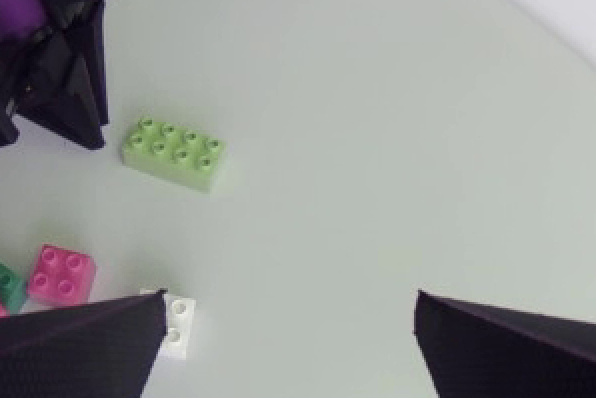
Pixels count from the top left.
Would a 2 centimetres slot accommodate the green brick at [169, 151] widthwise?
No.

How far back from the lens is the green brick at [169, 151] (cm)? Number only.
28.8

